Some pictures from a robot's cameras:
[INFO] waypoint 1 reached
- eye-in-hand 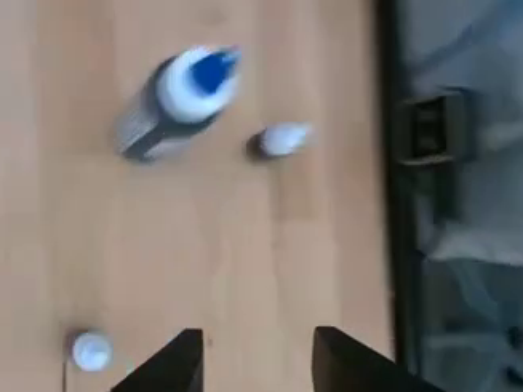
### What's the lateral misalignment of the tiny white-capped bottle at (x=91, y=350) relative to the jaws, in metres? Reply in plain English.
Measured sideways from the fingers, the position of the tiny white-capped bottle at (x=91, y=350) is 0.061 m left.

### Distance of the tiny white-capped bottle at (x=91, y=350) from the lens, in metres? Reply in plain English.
By my estimate, the tiny white-capped bottle at (x=91, y=350) is 0.253 m from the camera.

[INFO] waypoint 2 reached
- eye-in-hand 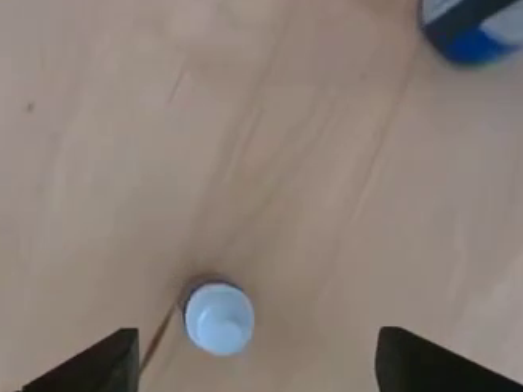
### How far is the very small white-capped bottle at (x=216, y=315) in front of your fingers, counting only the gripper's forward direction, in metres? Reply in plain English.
Looking down the gripper's axis, the fingertips are behind the very small white-capped bottle at (x=216, y=315) by 0.021 m.

